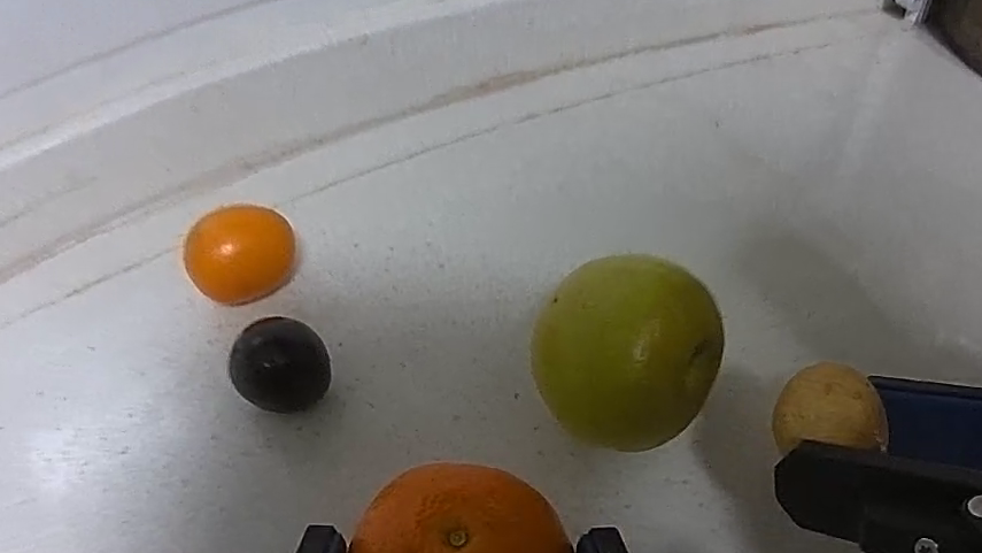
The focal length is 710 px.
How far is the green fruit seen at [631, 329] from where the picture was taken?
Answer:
approximately 15.4 centimetres
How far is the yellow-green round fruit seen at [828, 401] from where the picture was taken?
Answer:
approximately 13.1 centimetres
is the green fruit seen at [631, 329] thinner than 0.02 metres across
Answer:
no
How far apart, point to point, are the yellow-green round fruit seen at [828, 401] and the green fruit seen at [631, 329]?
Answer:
approximately 4.7 centimetres
